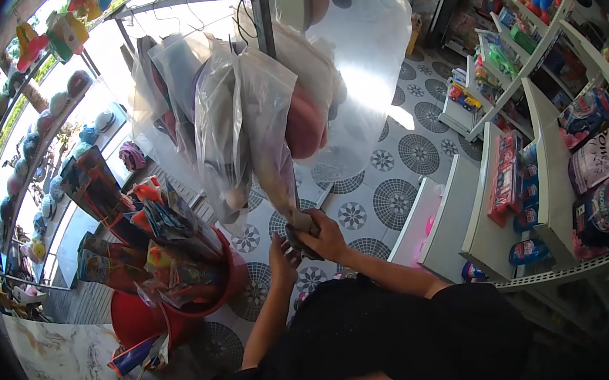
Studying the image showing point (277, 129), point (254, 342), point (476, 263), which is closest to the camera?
point (277, 129)

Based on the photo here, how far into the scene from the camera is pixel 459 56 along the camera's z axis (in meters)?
2.233

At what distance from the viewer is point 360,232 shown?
1384 millimetres

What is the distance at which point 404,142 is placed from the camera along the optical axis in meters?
1.680

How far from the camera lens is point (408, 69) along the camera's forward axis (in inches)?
82.50

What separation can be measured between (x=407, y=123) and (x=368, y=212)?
89.7 cm

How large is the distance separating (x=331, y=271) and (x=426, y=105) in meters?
1.771

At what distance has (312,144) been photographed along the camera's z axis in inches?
21.42

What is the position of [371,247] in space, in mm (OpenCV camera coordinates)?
(419, 364, 1357)

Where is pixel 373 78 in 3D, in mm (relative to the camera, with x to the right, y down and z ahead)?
(328, -532, 952)

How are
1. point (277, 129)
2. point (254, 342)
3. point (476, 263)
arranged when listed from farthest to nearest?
point (476, 263), point (254, 342), point (277, 129)

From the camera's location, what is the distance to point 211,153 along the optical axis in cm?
37.8

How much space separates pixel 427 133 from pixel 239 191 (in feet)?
6.043

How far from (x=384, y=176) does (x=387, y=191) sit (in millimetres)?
121

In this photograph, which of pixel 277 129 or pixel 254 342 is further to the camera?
pixel 254 342

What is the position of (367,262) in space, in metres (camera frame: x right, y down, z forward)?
(0.124, 0.142, 0.417)

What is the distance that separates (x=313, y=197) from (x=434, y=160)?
3.422 ft

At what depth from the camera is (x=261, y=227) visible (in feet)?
4.681

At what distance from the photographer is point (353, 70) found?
3.224ft

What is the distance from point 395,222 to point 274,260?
3.778 ft

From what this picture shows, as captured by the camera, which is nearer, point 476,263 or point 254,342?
point 254,342

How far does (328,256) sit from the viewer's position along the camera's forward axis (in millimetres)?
445

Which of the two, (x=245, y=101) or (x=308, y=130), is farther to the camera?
(x=308, y=130)
